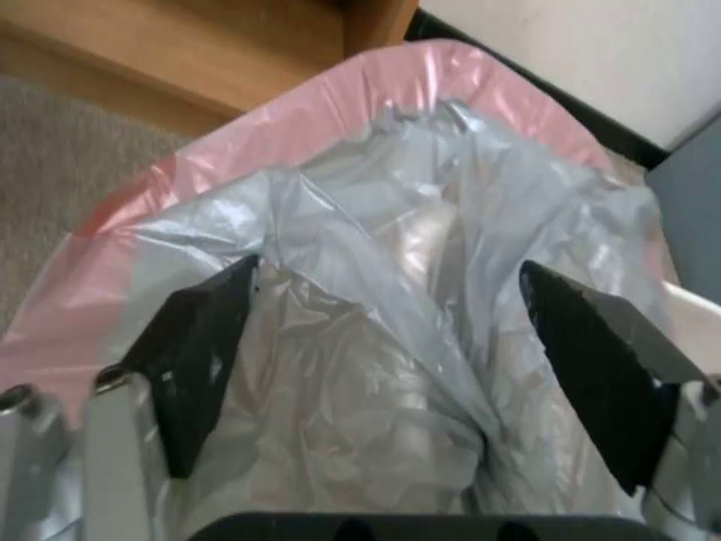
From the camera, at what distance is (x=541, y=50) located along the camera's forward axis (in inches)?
26.57

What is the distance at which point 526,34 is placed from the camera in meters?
0.656

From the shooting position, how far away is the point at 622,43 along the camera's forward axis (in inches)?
26.24

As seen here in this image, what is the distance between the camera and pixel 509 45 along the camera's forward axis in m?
0.670

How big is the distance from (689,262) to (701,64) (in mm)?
313

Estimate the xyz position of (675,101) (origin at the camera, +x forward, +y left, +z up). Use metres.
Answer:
(0.745, -0.649, 0.262)

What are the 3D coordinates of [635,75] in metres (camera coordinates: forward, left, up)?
(0.708, -0.536, 0.287)

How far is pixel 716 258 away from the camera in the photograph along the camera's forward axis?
0.759 metres

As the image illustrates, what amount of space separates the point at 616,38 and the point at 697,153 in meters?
0.343

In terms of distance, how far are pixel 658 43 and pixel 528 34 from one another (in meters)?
0.246

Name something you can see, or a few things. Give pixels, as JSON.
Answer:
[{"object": "film", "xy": [375, 226]}]

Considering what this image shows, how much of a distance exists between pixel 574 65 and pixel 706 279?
1.499ft

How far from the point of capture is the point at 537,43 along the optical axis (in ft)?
2.193

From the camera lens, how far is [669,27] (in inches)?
25.42

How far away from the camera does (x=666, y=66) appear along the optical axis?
69.5 centimetres
